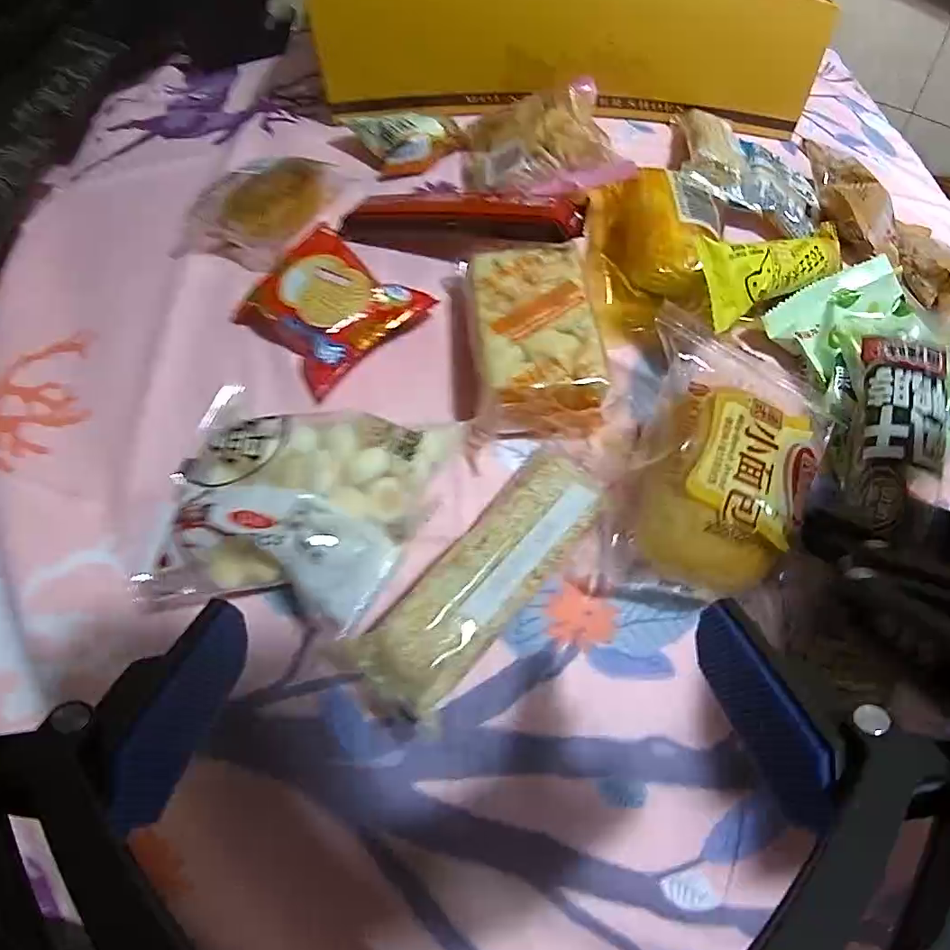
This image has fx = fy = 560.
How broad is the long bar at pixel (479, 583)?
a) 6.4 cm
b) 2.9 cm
b
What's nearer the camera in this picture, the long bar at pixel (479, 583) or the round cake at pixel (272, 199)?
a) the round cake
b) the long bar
b
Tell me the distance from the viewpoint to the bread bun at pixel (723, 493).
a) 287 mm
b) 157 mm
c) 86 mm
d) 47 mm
b
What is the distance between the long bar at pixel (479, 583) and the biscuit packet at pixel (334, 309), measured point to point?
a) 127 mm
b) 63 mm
a
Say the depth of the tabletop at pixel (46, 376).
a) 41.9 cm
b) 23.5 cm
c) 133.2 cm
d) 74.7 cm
b
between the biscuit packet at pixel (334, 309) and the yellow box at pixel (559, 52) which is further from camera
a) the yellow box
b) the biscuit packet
a
